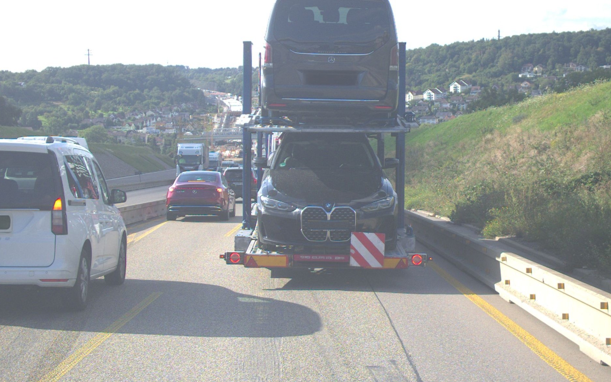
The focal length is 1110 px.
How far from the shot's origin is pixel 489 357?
9.03 metres

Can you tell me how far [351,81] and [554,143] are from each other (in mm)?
38347

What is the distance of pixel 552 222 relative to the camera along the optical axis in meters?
19.4

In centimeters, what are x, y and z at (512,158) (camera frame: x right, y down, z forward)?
(981, -152, 5272)

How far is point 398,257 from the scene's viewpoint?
13307mm

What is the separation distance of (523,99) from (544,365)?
7235cm

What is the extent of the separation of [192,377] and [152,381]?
29 cm

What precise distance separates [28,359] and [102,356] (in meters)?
0.58

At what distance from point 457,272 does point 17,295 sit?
7.53 m

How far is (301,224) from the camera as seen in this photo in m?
13.8

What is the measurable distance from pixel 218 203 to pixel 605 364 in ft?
77.0

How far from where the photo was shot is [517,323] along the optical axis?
35.9 feet

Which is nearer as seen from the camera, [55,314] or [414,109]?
[55,314]

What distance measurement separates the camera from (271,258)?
45.1ft

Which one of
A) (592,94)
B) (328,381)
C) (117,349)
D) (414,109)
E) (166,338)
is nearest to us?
(328,381)

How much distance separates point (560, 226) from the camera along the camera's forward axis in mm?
19265

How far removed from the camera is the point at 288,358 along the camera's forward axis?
29.5 ft

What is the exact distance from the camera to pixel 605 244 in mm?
15803

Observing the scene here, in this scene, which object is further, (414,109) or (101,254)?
(414,109)

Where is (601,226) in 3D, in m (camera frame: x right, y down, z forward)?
(4.68, 0.56, 17.57)

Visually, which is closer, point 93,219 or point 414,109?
point 93,219

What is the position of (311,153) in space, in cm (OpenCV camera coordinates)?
(9, -54, 1628)

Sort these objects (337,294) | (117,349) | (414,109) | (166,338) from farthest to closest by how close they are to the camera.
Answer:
(414,109) → (337,294) → (166,338) → (117,349)
